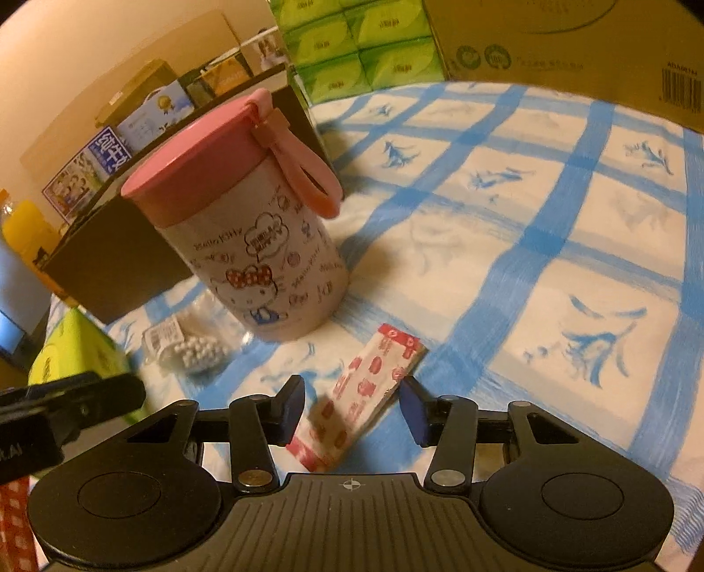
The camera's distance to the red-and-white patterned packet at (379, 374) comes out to 164 millimetres.
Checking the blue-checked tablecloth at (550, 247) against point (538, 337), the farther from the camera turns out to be the blue-checked tablecloth at (550, 247).
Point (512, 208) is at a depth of 209 millimetres.
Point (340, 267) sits 218 millimetres from the camera.
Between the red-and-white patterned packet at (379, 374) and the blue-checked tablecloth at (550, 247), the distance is 134 millimetres.
